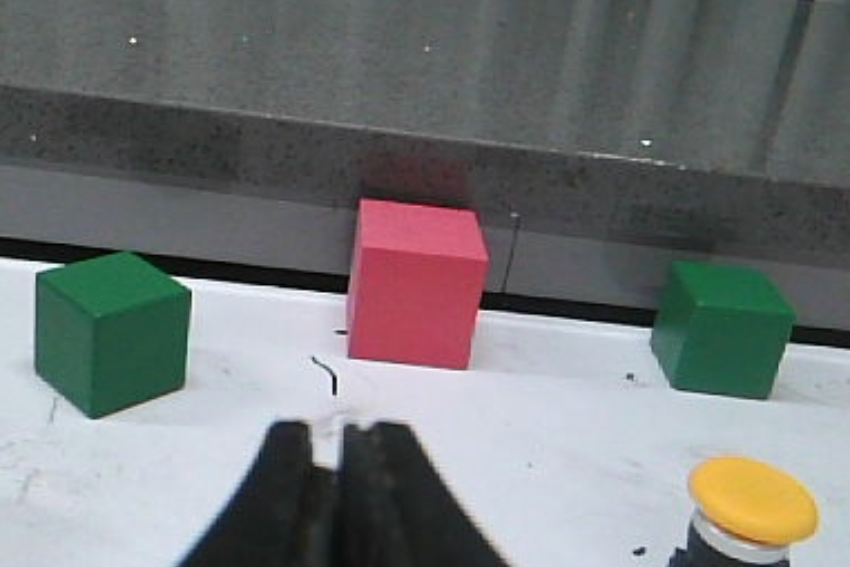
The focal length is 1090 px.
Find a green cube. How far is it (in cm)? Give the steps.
Position in the image: (110, 313)
Opposite edges: (113, 255), (113, 411)
Apparent size = 411 - 255 = 156 px
Actual size ≈ 6.8 cm
Distance from the camera = focal length * actual size / apparent size = 1090 * 6.8 / 156 = 47.5 cm
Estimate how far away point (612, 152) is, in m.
0.57
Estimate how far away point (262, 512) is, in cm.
9.8
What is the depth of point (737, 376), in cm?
53.6
